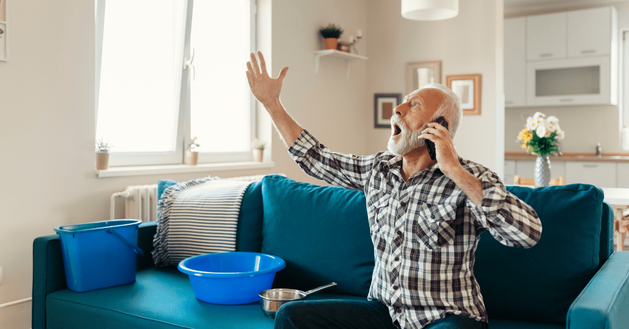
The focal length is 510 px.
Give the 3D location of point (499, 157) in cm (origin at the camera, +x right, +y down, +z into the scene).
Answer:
(170, -6, 471)

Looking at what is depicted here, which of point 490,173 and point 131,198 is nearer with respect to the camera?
point 490,173

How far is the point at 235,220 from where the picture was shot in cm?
213

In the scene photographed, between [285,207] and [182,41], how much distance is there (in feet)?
6.16

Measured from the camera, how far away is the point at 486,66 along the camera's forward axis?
4719 millimetres

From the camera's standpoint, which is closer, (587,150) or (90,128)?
(90,128)

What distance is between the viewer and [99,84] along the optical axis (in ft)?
9.67

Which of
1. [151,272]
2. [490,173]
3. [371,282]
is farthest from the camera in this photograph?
[151,272]

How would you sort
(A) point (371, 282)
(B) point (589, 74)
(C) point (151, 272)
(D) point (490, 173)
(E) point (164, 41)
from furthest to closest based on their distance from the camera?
(B) point (589, 74), (E) point (164, 41), (C) point (151, 272), (A) point (371, 282), (D) point (490, 173)

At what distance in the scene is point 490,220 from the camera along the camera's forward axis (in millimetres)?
1286

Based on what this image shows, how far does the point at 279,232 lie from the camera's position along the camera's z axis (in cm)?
203

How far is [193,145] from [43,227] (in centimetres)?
112

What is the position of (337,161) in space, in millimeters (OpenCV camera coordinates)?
(77, -12, 1734)

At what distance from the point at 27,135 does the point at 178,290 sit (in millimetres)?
1178

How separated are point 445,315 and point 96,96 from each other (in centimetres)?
237

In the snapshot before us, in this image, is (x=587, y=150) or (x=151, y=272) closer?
(x=151, y=272)

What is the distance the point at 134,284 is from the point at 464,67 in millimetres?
3768

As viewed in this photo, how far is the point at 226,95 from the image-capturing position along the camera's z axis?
3842 millimetres

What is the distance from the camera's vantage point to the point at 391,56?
5.12 m

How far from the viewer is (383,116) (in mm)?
5172

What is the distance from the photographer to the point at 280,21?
4.05 metres

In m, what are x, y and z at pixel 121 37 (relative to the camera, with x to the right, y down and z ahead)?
(-1.15, -0.76, 3.06)

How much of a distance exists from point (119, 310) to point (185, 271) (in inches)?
10.1
